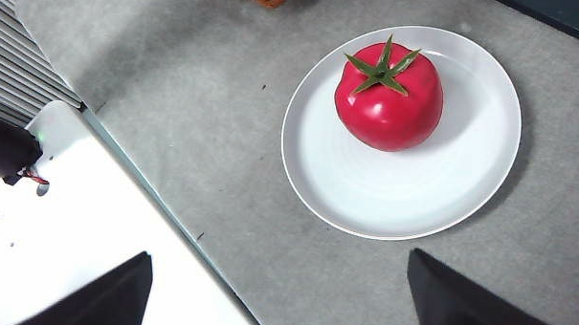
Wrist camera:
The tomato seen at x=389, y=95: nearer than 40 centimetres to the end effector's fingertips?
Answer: yes
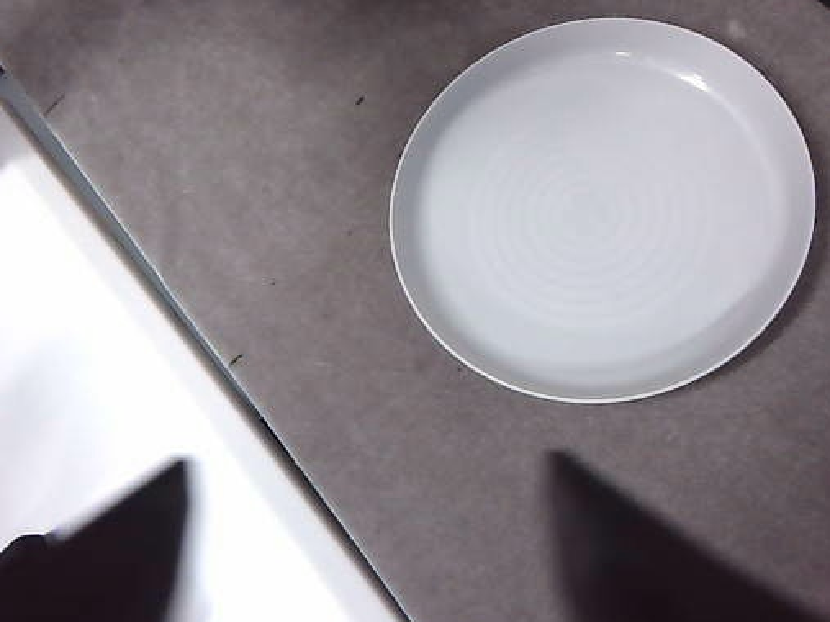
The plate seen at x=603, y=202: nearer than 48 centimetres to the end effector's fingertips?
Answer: yes
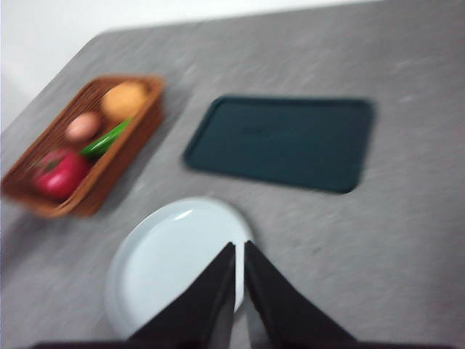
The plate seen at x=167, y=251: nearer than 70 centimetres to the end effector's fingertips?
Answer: yes
